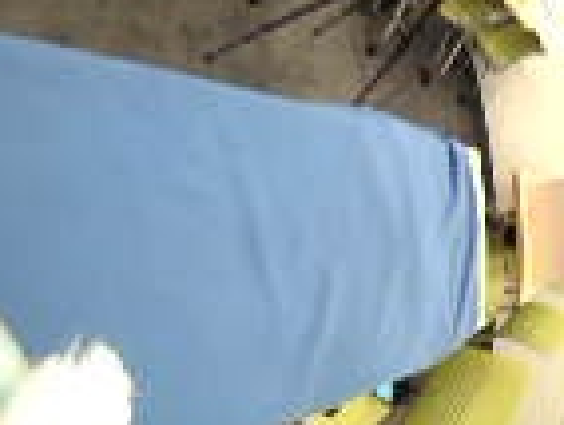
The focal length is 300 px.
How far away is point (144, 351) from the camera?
11.71 inches

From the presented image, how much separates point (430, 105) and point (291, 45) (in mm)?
1173

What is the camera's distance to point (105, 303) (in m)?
0.278

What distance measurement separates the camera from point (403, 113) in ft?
5.720

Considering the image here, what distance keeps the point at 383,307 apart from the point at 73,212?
18.45 inches

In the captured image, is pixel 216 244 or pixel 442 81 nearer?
pixel 216 244

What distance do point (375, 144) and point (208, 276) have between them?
13.75 inches

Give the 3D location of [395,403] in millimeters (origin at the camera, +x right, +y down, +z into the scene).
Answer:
(388, 666, 922)

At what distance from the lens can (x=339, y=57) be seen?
58.12 inches

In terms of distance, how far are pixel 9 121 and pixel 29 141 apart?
0.105 feet

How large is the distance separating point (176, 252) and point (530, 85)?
2.889m

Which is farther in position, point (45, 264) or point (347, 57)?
point (347, 57)

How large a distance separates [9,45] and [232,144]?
0.962 ft

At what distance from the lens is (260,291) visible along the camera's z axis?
375 mm

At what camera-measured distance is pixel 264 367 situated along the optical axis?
0.374 m

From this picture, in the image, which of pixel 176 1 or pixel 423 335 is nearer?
pixel 423 335

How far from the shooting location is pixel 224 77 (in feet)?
3.729

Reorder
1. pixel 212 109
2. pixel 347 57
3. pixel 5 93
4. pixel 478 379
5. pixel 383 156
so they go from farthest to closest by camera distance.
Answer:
pixel 347 57 → pixel 478 379 → pixel 383 156 → pixel 212 109 → pixel 5 93

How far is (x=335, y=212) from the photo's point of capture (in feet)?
1.476

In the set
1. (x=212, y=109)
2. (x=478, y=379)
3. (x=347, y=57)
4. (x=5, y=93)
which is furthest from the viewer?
(x=347, y=57)

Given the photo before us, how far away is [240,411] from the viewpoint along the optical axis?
356mm

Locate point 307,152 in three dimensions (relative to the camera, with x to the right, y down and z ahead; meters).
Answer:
(0.038, -0.085, 0.425)

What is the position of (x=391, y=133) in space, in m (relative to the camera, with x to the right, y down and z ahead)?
(0.205, -0.142, 0.527)
